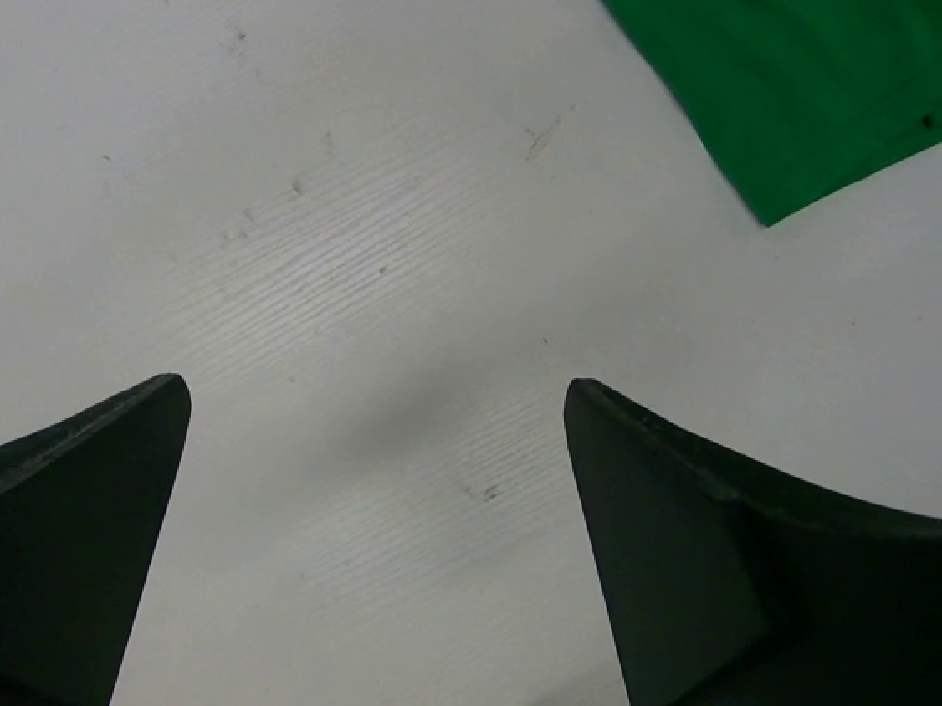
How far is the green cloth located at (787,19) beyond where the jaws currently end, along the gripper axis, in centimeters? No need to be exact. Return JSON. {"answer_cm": 26}
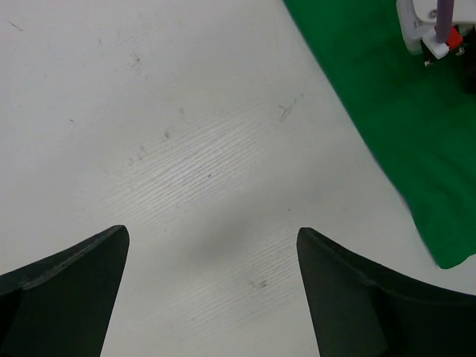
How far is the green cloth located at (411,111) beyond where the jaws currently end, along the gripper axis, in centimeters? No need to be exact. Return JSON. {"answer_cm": 20}
